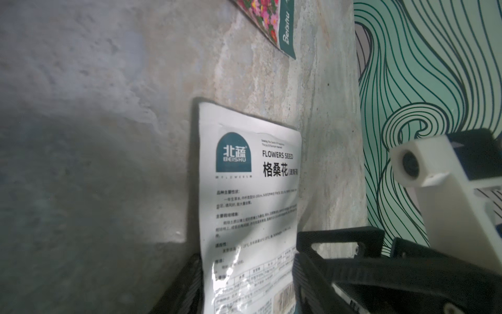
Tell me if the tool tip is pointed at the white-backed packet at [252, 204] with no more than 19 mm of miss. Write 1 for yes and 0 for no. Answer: 1
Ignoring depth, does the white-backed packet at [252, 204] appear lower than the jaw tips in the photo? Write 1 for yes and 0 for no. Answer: 0.
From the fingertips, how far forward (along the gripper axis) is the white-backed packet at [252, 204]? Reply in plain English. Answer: 33 mm or so.
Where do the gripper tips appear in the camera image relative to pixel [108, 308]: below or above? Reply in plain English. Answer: In the camera image, the gripper tips are above pixel [108, 308].
